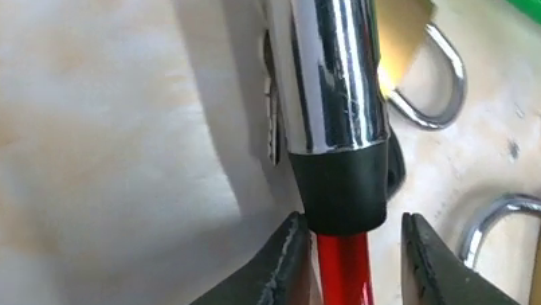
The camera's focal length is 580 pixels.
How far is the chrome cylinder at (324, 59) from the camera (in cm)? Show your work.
True size ≈ 2.4 cm
Endpoints: (273, 66), (377, 53)
Apparent size = √((377 − 273)² + (66 − 53)²) = 105 px
Depth = focal length × true size / apparent size = 580 × 2.4 / 105 = 13.3 cm
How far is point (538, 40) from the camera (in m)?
0.218
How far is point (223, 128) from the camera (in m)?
0.145
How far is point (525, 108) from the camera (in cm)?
21.3
